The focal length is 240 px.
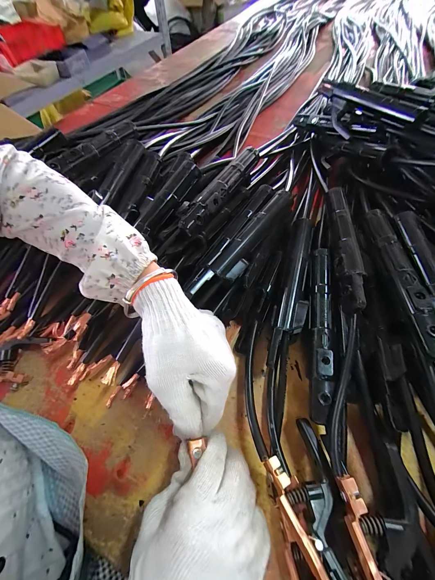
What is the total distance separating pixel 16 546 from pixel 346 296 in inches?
13.62

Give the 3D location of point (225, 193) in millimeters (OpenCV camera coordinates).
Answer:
(10, -123, 301)

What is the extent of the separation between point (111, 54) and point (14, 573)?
2134 mm

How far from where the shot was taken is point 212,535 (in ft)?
0.509

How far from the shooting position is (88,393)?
0.282 metres

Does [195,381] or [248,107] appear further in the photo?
[248,107]

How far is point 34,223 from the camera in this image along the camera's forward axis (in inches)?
8.11

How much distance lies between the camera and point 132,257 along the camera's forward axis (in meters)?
0.198

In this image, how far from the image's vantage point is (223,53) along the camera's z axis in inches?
31.73

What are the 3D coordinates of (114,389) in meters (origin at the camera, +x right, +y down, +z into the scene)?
(-0.121, 0.117, 0.279)

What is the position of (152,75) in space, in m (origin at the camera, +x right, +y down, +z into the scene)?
(-0.216, -0.713, 0.791)

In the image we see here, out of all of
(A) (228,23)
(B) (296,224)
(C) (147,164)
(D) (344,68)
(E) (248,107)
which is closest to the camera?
(B) (296,224)

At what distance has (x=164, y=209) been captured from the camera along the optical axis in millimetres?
288

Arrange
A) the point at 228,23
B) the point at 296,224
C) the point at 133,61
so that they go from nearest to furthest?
the point at 296,224
the point at 228,23
the point at 133,61

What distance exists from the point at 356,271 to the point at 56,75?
1.779 meters

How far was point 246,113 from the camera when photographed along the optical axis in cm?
58.5

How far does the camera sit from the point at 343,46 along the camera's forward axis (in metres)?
0.788

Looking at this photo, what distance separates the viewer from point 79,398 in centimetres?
27.9

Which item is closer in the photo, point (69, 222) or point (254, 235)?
point (69, 222)

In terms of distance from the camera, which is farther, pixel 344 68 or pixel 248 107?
pixel 344 68

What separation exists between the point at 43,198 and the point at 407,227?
38.3 cm

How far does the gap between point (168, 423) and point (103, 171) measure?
345 mm

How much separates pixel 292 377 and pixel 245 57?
3.275ft
